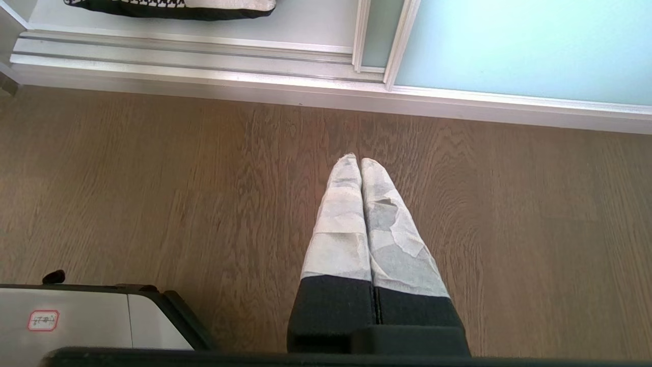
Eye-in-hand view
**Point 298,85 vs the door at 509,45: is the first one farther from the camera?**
Yes

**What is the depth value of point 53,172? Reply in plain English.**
27.3in.

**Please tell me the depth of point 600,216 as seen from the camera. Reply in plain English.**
27.3in or so.

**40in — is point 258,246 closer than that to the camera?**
Yes

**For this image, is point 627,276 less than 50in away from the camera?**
Yes

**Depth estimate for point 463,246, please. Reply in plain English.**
Estimated at 26.3in.

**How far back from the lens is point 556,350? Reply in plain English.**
It's 24.3in away.

